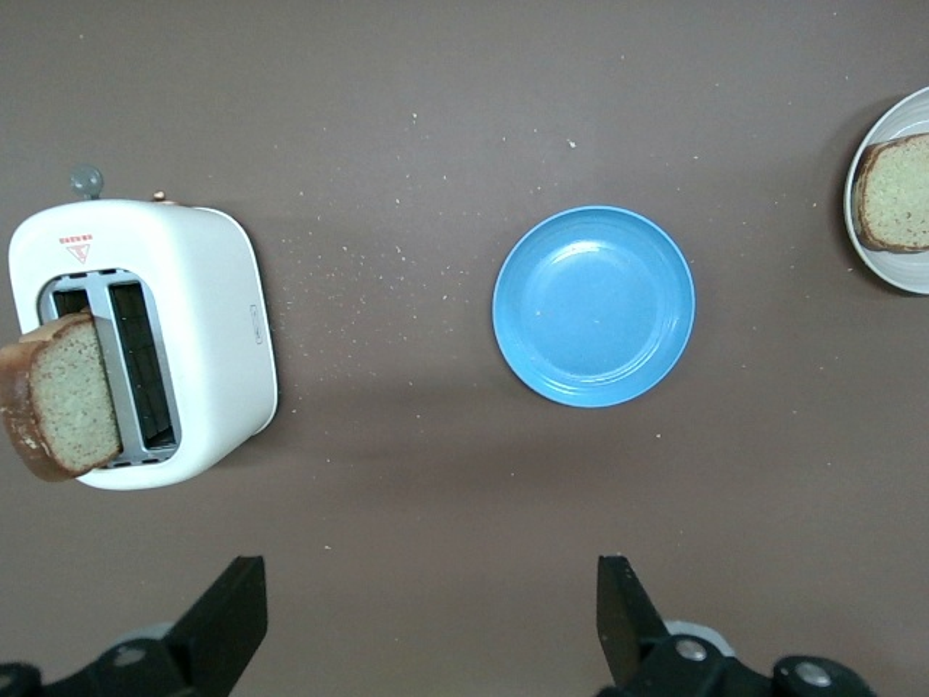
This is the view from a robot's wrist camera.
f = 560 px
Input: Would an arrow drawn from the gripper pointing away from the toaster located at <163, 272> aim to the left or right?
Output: right
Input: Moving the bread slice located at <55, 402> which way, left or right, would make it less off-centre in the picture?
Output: right
